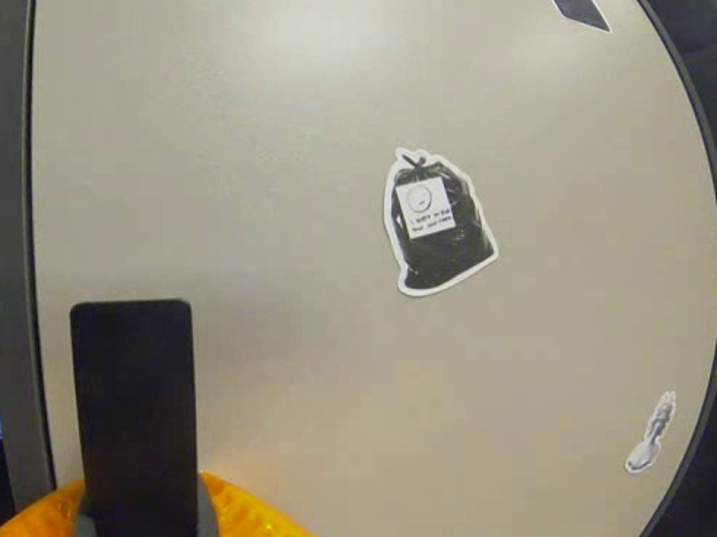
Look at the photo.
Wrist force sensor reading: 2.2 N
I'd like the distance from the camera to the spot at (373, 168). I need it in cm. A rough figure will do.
19

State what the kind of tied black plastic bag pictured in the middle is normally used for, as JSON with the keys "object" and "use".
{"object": "black plastic bag", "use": "holding rubbish for disposal"}

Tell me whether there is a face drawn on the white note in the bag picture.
Yes, a simple round face is drawn on the note.

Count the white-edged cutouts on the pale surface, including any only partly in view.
There are three white-edged cutouts, one of them cut off by the top of the photo.

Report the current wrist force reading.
2.2 N

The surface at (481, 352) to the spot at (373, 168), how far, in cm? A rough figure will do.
10

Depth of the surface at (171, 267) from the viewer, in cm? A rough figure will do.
15

